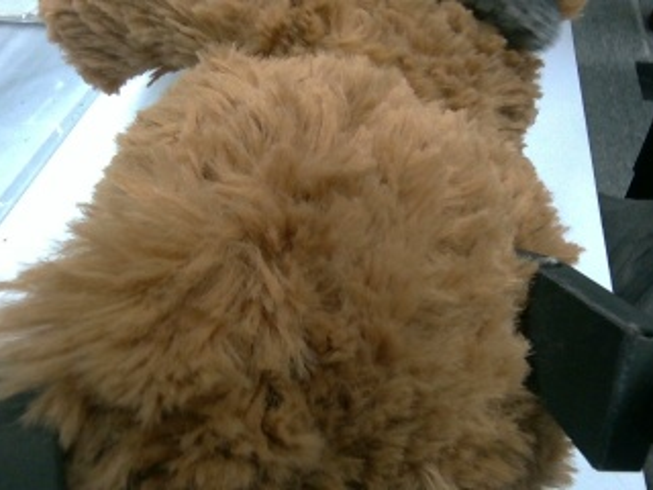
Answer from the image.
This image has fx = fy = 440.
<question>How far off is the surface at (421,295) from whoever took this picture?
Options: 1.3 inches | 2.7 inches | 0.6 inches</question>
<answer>2.7 inches</answer>
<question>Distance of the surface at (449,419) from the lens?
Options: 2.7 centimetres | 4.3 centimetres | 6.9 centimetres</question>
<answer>6.9 centimetres</answer>
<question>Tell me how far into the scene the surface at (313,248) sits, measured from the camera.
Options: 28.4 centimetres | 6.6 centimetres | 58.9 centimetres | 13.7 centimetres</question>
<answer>6.6 centimetres</answer>
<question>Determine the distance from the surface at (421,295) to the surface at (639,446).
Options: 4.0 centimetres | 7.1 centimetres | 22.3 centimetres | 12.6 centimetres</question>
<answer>4.0 centimetres</answer>
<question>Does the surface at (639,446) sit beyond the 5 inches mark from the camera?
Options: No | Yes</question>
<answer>No</answer>
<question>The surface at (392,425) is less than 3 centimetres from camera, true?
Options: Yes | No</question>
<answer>No</answer>
